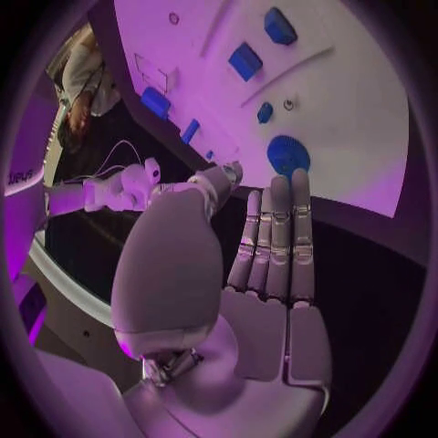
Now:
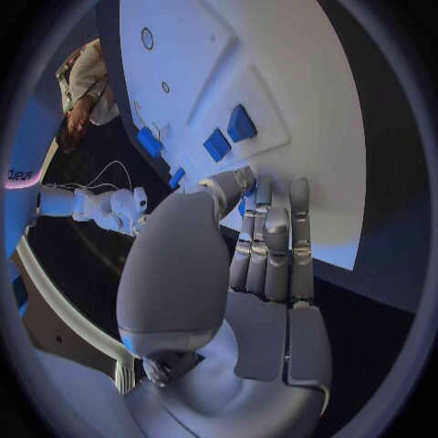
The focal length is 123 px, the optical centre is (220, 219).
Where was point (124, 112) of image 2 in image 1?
[124, 86]
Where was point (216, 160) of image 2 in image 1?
[246, 77]
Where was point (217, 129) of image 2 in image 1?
[244, 43]
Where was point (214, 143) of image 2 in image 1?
[243, 55]
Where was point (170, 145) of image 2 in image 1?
[178, 98]
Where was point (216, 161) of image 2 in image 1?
[246, 79]
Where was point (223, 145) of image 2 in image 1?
[253, 59]
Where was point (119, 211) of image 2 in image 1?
[131, 188]
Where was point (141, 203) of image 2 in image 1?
[154, 173]
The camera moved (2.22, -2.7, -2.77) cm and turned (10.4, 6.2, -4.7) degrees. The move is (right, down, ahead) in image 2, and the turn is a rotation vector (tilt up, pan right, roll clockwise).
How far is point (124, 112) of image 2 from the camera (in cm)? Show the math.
In image 1: (124, 86)
Lens distortion: too large to triangulate
Depth ≈ 26.5 cm
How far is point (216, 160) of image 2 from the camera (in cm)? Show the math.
In image 1: (246, 77)
Lens distortion: too large to triangulate
Depth ≈ 11.3 cm
